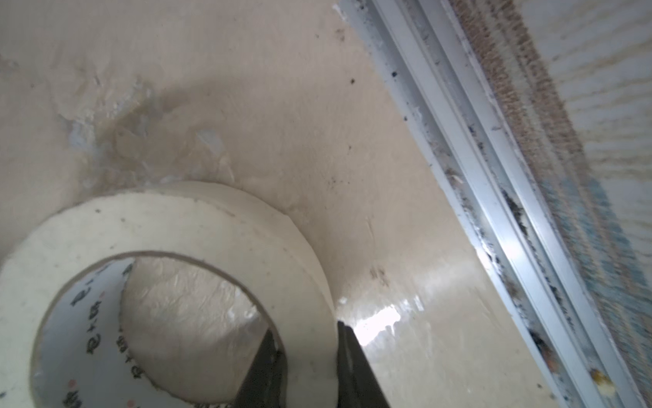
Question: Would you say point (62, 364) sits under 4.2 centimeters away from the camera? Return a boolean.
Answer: False

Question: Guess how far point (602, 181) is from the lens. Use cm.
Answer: That's 13.9 centimeters.

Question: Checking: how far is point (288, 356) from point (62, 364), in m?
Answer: Approximately 0.082 meters.

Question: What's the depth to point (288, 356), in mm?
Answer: The depth is 81 millimeters.

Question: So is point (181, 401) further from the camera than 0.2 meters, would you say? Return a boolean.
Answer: False

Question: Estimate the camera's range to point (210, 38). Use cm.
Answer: About 10.4 centimeters.

